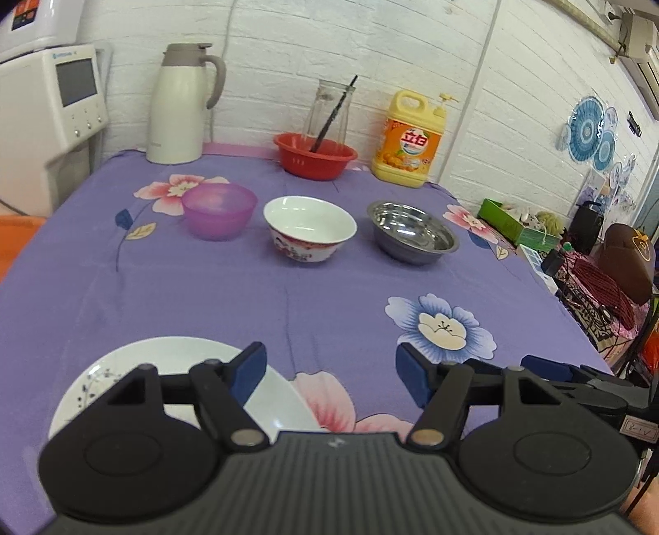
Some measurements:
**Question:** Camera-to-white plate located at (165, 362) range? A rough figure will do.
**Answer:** 7 inches.

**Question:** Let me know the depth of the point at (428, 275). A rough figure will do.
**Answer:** 17 inches.

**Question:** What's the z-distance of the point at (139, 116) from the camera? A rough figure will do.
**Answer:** 21 inches.

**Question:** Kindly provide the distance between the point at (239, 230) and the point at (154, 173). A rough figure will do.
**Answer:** 11 inches.

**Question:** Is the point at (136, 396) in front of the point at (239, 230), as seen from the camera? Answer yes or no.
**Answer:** Yes.

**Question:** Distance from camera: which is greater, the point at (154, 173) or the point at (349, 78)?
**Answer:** The point at (349, 78).

